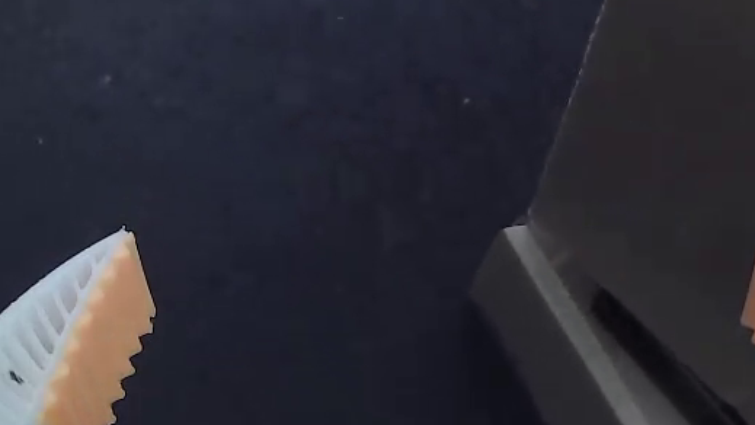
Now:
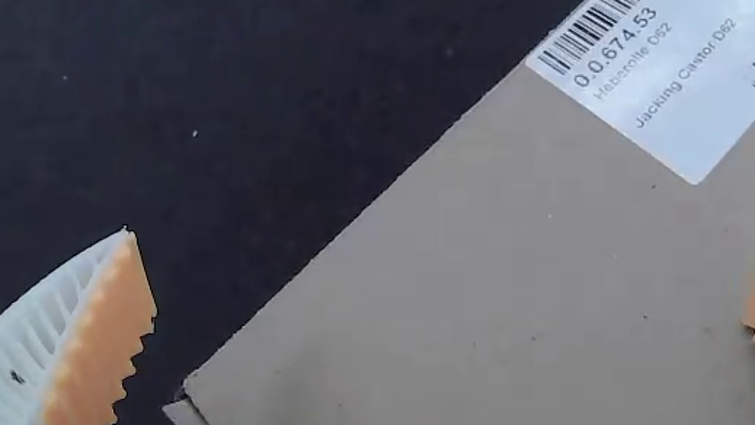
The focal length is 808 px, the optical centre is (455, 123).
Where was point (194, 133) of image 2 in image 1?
[460, 103]
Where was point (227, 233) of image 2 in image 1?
[477, 194]
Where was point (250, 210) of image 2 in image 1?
[502, 180]
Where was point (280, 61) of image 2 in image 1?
[546, 67]
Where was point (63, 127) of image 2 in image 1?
[325, 63]
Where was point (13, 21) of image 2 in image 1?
out of view
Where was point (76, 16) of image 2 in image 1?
out of view
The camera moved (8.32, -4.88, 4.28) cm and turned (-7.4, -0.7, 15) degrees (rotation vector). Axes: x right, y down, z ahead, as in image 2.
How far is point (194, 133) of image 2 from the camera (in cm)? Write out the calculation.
Same point in image 1: (460, 103)
Lens distortion: too large to triangulate
Depth by eye ≈ 24.8 cm
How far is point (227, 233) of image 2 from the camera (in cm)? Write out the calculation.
Same point in image 1: (477, 194)
Lens distortion: too large to triangulate
Depth by eye ≈ 23.9 cm
